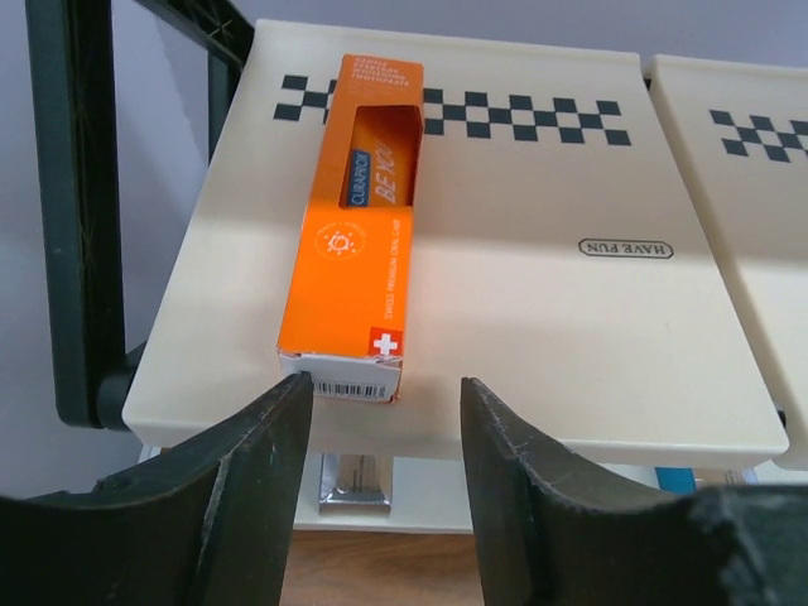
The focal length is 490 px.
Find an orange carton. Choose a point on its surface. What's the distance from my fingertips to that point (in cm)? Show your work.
Where the fingertips would meet: at (384, 388), depth ≈ 14.8 cm
Orange carton: at (346, 303), depth ≈ 15.0 cm
Ahead = object depth − fingertip depth = 15.0 − 14.8 = 0.2 cm
Right of the fingertips ≈ -1.2 cm
Down from the fingertips ≈ -2.5 cm
Straight-line distance = √(ahead² + right² + down²) = √(0.2² + (-1.2)² + (-2.5)²) = 2.8 cm
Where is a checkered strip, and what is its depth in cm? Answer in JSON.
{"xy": [778, 142], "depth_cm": 26.7}
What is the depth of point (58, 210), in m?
0.152
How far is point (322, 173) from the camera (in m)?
0.178
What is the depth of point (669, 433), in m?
0.170
